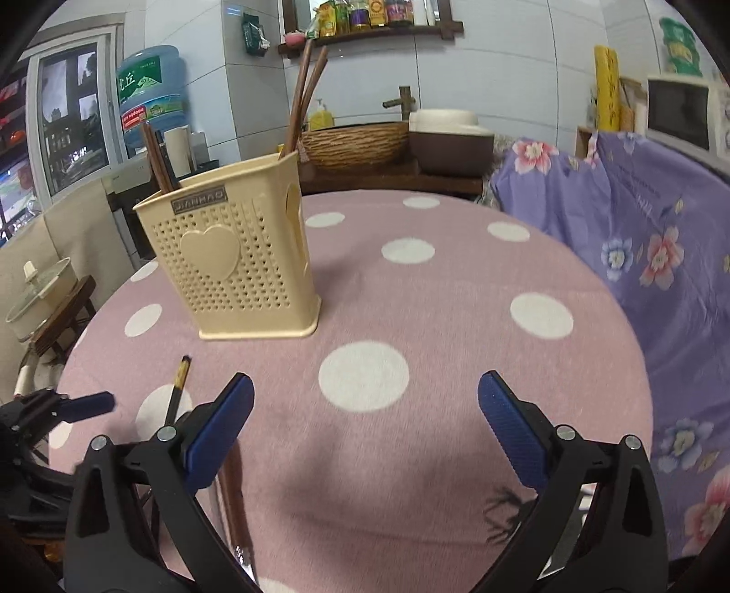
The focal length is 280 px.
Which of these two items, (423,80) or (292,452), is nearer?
(292,452)

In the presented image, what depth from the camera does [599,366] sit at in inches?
7.08

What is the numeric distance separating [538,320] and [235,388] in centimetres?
26.2

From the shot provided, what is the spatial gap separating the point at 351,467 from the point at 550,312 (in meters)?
0.237

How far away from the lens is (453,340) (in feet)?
0.766

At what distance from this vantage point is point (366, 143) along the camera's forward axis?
28.53 inches

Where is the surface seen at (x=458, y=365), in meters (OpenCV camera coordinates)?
(0.074, 0.057, 0.211)

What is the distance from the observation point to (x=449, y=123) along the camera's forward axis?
57.4cm

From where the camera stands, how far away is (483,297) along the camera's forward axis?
0.906 feet

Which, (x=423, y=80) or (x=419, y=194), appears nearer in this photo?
(x=419, y=194)

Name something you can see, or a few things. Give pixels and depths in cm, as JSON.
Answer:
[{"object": "black chopstick", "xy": [175, 391], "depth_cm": 20.1}]

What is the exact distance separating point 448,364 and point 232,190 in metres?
0.208

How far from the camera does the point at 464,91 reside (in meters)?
0.857

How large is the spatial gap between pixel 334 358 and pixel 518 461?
0.180 m

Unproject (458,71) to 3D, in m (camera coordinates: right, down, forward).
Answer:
(0.368, -0.886, 0.806)

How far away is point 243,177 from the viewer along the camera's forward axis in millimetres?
163

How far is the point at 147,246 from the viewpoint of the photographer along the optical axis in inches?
34.28

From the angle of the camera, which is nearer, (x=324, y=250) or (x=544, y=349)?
(x=544, y=349)
